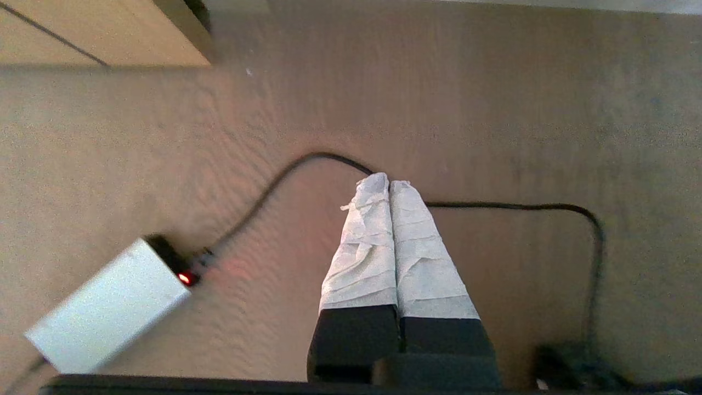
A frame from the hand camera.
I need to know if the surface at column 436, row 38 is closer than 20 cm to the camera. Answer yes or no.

no

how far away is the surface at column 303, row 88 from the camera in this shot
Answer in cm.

around 55.3 cm

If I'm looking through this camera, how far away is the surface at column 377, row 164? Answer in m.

around 0.563 m

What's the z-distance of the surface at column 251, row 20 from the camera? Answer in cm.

around 54.5 cm

